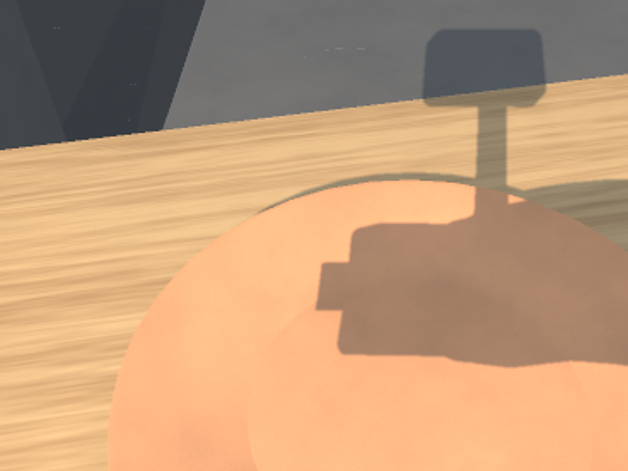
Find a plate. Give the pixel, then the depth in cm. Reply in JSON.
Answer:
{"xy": [446, 401], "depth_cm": 30.7}

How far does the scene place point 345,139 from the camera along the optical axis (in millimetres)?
446

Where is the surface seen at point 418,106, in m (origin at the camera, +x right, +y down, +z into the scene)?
(0.068, -0.083, 0.466)

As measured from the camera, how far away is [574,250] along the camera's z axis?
347 millimetres

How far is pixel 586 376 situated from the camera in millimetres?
311

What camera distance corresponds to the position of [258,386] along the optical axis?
0.318m

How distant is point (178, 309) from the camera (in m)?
0.332

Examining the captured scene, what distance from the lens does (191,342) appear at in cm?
32.4

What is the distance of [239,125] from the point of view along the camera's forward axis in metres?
0.461

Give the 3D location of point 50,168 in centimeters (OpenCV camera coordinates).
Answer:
(-15.8, -4.0, 44.0)

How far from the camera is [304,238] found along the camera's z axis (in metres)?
0.366
